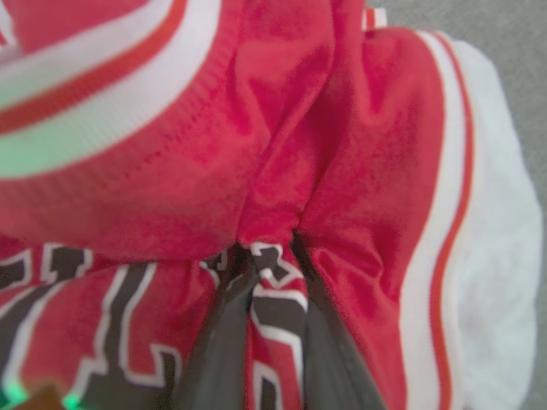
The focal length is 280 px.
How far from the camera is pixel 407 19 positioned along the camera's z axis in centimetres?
12.4

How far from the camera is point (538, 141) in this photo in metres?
0.131

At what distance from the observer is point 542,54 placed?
0.136 meters

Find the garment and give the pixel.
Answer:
(180,188)

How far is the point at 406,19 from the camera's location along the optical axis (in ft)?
0.410

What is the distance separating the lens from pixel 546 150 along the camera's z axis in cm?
13.2

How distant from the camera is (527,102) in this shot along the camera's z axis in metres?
0.132

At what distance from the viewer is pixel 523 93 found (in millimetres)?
132
